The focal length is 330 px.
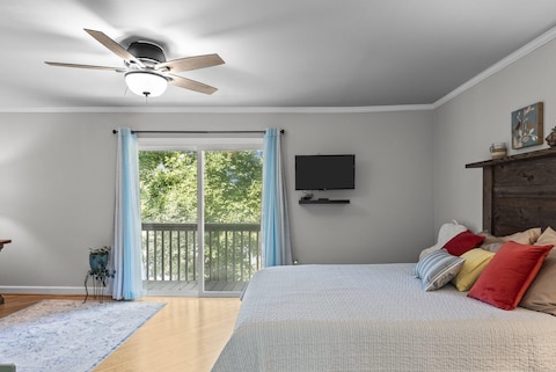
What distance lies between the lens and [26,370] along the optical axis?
254 cm

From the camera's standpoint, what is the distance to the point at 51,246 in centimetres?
447

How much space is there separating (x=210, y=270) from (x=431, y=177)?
3208 millimetres

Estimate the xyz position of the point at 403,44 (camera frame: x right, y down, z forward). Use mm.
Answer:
(990, -1109, 2667)

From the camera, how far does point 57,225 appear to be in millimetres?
4481

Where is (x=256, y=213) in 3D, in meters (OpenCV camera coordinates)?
(-0.29, 0.38, 4.55)

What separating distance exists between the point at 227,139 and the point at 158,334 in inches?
97.5

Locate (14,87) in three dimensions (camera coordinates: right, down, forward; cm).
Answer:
(-288, -107, 368)

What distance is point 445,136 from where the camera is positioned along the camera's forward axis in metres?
4.12

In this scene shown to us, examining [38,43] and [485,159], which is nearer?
[38,43]

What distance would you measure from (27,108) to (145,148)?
166 cm

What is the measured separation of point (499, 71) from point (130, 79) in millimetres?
3191

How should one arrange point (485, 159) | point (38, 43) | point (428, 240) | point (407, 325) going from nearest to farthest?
point (407, 325), point (38, 43), point (485, 159), point (428, 240)

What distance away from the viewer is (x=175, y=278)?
4.60 m

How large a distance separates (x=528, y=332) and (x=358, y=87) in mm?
2739

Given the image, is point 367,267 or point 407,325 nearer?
point 407,325

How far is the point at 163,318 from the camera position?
3.66 m

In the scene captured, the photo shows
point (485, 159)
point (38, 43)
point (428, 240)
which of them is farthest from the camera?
point (428, 240)

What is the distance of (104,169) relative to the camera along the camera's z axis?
4.48 metres

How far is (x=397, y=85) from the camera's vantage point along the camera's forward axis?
362cm

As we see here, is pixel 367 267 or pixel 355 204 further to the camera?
pixel 355 204

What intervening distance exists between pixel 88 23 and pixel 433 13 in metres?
2.32

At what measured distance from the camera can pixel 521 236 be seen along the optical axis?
246cm
